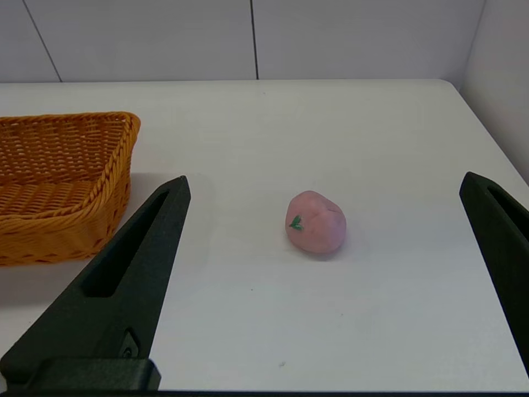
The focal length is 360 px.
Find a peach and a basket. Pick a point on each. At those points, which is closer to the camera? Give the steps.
Peach: pixel (316, 222), depth ≈ 30.7 cm
Basket: pixel (32, 182), depth ≈ 41.6 cm
Comparison: 30.7 < 41.6
Closer to the camera: peach
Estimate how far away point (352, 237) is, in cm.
34.5
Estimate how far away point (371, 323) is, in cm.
27.3
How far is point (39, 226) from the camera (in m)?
0.272
